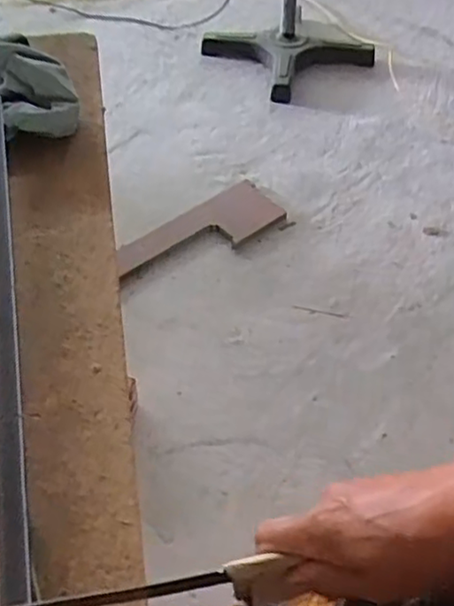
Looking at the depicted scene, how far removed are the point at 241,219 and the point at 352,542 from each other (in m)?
1.063

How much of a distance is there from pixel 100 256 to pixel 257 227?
0.829 meters

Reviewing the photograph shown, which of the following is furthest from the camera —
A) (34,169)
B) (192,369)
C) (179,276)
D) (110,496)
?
(179,276)

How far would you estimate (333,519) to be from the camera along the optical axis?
368 millimetres

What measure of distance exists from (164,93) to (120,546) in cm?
139.6

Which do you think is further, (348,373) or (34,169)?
(348,373)

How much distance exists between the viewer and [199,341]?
3.964ft

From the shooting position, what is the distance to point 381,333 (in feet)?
4.018

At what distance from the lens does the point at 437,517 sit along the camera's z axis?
13.68 inches

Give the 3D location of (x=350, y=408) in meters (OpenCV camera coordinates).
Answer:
(0.209, 0.178, 1.134)

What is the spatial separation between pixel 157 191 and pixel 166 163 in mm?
110

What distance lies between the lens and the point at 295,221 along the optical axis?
140.1 centimetres

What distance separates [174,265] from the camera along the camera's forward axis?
1.311 meters

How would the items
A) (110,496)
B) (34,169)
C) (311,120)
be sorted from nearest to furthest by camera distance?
(110,496) < (34,169) < (311,120)

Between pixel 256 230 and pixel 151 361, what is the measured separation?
386 millimetres

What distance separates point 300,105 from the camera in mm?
1651

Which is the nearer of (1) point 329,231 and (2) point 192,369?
(2) point 192,369

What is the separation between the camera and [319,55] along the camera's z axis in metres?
1.694

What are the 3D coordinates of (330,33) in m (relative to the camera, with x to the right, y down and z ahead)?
(0.302, -0.787, 1.906)

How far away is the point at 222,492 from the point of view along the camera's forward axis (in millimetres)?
1026

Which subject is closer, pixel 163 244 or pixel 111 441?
pixel 111 441

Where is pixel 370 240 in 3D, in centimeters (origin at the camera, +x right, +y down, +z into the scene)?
(29.8, -13.0, 137.6)

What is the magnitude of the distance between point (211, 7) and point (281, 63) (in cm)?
40.9
